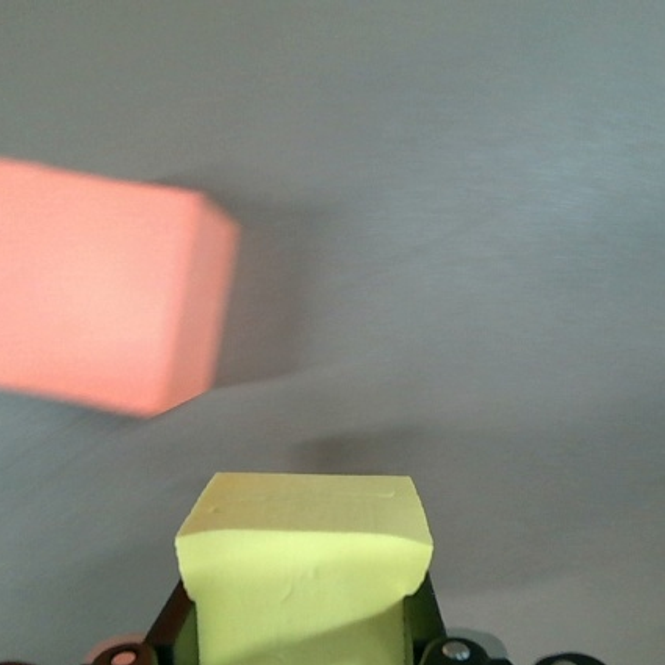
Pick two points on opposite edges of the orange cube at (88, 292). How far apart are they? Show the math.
Physical span ≈ 6.1 cm
Edge pixels: (71, 400), (108, 178)
Span in the image = √((108 − 71)² + (400 − 178)²) = 225 px
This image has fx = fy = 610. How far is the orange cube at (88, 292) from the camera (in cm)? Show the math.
Distance from the camera = focal length × physical span / span in the image = 610 × 6.1 / 225 = 16.5 cm
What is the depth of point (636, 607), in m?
0.23
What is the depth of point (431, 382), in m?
0.23
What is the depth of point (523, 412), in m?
0.23
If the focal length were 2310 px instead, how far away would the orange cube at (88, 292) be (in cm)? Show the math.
Distance from the camera = focal length × physical span / span in the image = 2310 × 6.1 / 225 = 62.6 cm
